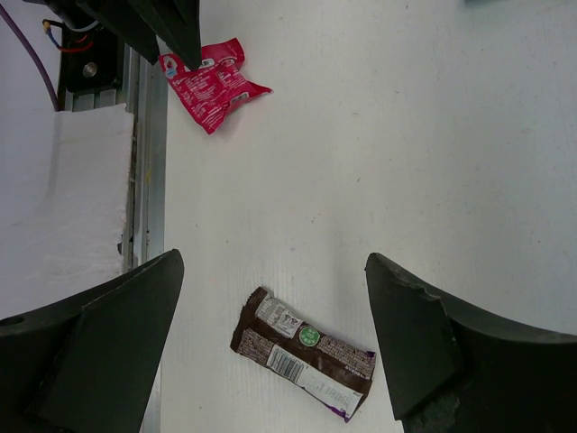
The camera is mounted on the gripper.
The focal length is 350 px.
- the point at <67, 276> depth (from camera): 374 mm
- the point at <540, 150> depth (from camera): 303 mm
- the point at <383, 153> depth (from camera): 331 mm
- the point at <453, 365> depth (from camera): 73 mm
- the point at <461, 140> depth (from camera): 319 mm
- the point at <431, 67> depth (from camera): 338 mm
- the point at <265, 244> depth value: 338 mm
